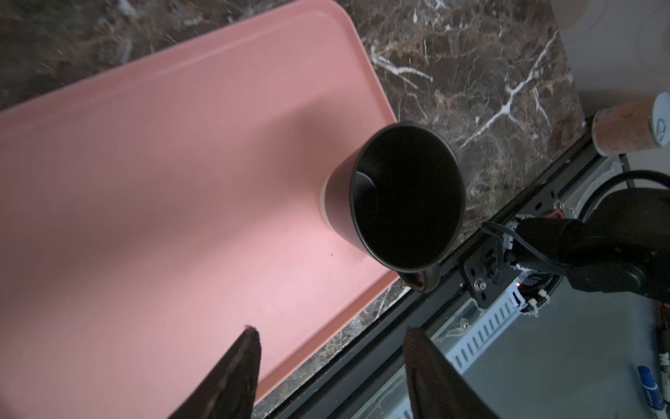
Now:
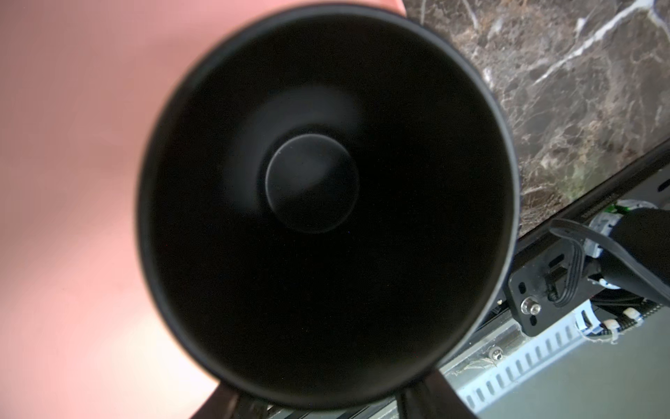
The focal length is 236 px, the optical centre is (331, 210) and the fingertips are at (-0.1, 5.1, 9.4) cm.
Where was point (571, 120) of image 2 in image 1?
[482, 168]
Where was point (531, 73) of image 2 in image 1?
[457, 142]
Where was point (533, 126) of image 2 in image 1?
[463, 171]
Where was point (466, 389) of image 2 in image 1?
[448, 356]
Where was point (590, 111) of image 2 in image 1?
[491, 163]
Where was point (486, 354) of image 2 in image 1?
[458, 324]
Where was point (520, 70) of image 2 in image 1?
[451, 141]
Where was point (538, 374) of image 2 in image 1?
[494, 342]
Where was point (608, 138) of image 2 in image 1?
[504, 179]
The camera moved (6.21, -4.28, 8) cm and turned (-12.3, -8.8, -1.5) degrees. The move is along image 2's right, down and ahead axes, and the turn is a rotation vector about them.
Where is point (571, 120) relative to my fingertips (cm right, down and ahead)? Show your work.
In image 1: (482, 168)
Lens distortion: small, but non-square pixels can throw off triangulation
Depth by eye ≈ 17.8 cm
Right of the camera ≈ 18.2 cm
Down from the camera ≈ -6.3 cm
From the fingertips = (right, down, depth) - fingertips = (18.2, -6.3, 17.8) - (-0.1, 5.1, 9.4) = (18.3, -11.4, 8.4) cm
Would the fingertips close on that exact spot? no
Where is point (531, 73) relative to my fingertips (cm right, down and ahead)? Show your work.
In image 1: (457, 142)
Lens distortion: small
Corrected for the turn = (457, 142) rotated by (12.3, 8.8, 1.5) degrees = (527, 76)
Parallax in x = 527 - 531 = -4 px, too small to triangulate
Depth by eye ≈ 16.4 cm
Right of the camera ≈ 14.0 cm
Down from the camera ≈ -8.9 cm
From the fingertips = (right, down, depth) - fingertips = (14.0, -8.9, 16.4) - (-0.1, 5.1, 9.4) = (14.1, -14.0, 7.0) cm
Would the fingertips close on that exact spot? no
